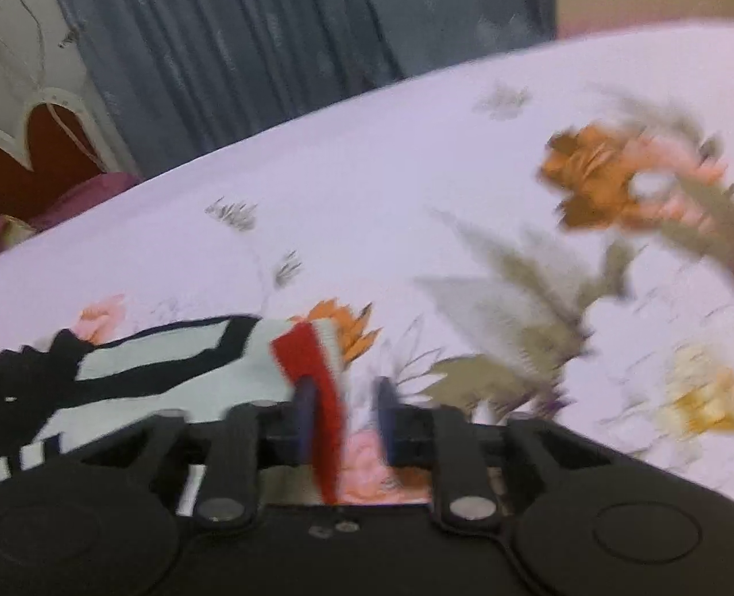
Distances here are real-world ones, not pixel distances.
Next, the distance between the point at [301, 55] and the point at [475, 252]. about 51.5 inches
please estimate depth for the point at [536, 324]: about 6.8 inches
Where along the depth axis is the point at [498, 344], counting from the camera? about 6.8 inches
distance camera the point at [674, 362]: about 5.4 inches
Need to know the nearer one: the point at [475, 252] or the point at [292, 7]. the point at [475, 252]
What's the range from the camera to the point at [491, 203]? about 9.2 inches
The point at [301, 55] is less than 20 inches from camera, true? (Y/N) N
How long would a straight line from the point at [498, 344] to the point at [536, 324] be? about 0.8 inches
